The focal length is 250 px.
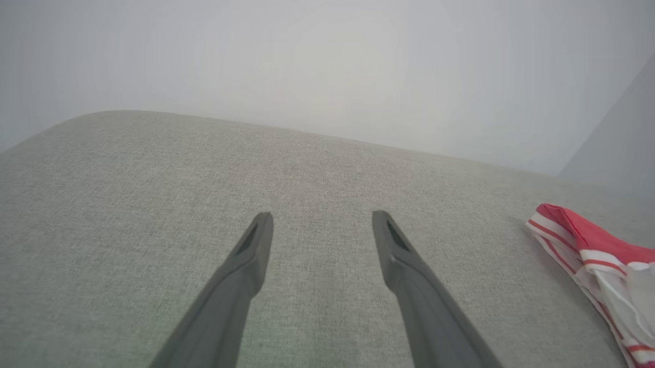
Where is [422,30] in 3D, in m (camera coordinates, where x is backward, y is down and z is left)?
(-0.458, -0.264, -0.179)

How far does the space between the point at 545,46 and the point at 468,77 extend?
0.151m

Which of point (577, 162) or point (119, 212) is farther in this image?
point (577, 162)

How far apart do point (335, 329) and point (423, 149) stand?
20.74 inches

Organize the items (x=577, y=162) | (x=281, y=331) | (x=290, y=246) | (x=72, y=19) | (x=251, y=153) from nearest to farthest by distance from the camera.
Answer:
(x=281, y=331) < (x=290, y=246) < (x=251, y=153) < (x=72, y=19) < (x=577, y=162)

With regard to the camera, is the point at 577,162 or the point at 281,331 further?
the point at 577,162

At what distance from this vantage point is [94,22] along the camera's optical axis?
453 millimetres

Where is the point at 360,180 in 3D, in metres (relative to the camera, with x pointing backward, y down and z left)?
(-0.274, 0.008, -0.038)

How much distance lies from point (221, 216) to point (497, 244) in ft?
0.799

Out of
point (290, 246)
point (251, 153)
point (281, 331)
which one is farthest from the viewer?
point (251, 153)

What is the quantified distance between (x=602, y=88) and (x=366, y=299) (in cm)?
72.5

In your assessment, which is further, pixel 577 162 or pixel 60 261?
pixel 577 162

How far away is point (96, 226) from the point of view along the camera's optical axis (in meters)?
0.180

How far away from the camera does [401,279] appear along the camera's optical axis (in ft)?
0.233

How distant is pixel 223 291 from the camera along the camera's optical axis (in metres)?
0.067

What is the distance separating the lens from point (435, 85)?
51.3 cm

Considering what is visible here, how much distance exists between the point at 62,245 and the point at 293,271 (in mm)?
162

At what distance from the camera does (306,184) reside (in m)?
0.254

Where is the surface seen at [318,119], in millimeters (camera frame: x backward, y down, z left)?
(-555, -119, 18)

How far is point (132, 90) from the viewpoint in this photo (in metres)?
0.524

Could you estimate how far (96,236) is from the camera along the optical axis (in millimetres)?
173

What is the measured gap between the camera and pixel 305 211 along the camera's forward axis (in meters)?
0.219

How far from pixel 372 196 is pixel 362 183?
2.3 cm
